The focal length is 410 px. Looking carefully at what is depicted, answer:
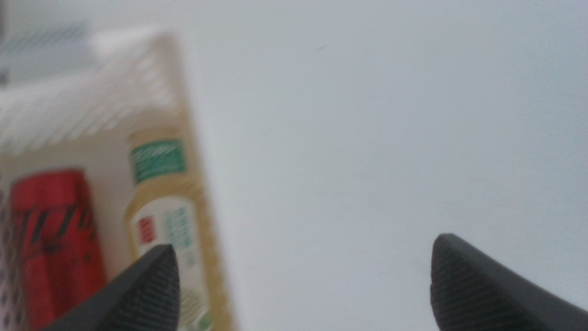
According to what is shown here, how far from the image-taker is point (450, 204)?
401 millimetres

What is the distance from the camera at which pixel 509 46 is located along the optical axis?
1.463 feet

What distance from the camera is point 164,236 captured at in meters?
0.283

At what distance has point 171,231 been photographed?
0.284 m

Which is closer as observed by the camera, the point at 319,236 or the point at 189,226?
the point at 189,226

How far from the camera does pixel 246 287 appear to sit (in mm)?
371

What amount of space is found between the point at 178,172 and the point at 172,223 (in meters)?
0.042

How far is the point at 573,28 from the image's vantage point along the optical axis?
45.8 cm

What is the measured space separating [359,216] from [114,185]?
221mm

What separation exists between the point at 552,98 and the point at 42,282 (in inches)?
19.24

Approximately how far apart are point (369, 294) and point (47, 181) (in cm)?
27.6

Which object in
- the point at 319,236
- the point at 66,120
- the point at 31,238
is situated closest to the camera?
the point at 31,238

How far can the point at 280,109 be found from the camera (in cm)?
41.2

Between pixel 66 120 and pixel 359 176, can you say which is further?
pixel 359 176

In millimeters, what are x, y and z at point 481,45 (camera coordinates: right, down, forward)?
(194, -130, 444)

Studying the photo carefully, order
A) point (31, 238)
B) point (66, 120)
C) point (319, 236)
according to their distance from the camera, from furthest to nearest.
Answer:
1. point (319, 236)
2. point (66, 120)
3. point (31, 238)

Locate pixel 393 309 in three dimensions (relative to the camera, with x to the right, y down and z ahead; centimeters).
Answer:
(8.5, 12.7, 37.5)

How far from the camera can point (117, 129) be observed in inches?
14.47

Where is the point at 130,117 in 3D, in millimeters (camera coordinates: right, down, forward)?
(-152, -45, 376)

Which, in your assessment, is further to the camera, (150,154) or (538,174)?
(538,174)

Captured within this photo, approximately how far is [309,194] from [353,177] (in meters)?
0.046

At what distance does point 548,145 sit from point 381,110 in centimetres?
17.3

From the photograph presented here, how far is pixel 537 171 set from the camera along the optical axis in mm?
415
